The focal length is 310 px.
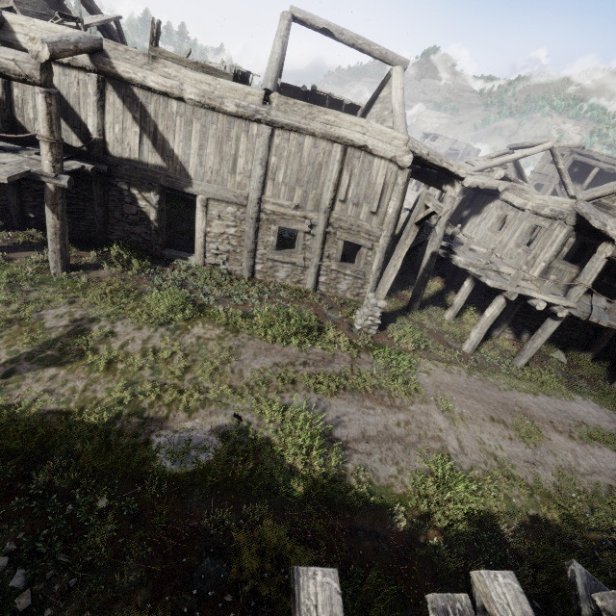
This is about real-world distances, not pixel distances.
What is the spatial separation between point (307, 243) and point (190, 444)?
7744 millimetres

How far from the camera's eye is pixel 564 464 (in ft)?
26.3

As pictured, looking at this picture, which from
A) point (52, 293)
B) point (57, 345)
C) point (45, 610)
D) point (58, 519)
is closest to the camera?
point (45, 610)

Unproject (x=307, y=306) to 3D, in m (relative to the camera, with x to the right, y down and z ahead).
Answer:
(-0.02, -0.05, 11.07)

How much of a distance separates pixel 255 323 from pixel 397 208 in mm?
6369

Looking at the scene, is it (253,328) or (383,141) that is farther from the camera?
(383,141)

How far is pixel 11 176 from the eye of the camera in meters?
6.94

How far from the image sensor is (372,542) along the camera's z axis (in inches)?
209

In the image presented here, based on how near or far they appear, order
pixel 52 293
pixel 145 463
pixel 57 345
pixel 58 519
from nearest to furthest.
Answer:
pixel 58 519 → pixel 145 463 → pixel 57 345 → pixel 52 293

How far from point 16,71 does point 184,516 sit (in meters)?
9.52

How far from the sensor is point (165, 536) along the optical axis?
4.54 m

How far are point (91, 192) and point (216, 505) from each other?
10.0m

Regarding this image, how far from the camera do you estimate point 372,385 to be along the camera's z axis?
8273 millimetres

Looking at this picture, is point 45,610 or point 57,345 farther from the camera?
point 57,345

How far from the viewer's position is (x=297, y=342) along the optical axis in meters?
8.67

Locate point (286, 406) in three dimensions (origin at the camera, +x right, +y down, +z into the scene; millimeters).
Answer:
(-478, 2176, 6793)

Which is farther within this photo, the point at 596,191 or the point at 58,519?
the point at 596,191

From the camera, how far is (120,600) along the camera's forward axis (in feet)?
12.8

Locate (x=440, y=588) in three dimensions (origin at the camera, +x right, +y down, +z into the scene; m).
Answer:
(2.16, 4.58, 5.03)

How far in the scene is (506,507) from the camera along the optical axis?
654cm

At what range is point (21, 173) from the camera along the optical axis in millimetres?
7215

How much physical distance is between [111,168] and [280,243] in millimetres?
7183

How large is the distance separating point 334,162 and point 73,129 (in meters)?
7.80
